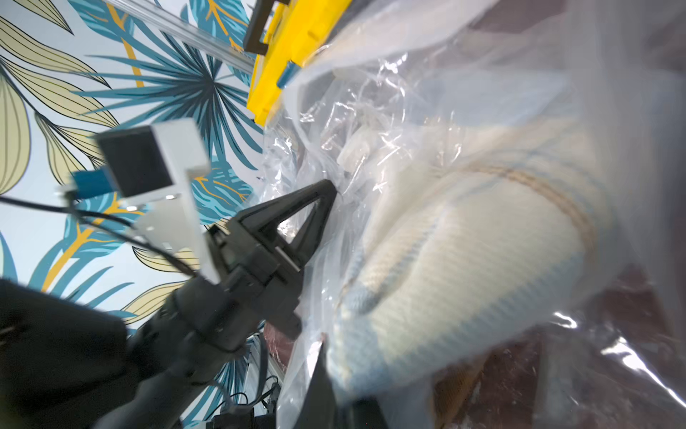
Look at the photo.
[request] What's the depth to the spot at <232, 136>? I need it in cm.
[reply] 70.3
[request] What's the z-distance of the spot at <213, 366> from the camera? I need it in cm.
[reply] 15.7
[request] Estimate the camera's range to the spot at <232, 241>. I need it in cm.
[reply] 15.5
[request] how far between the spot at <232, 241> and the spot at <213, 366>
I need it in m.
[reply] 0.078
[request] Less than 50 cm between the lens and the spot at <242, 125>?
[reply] No.
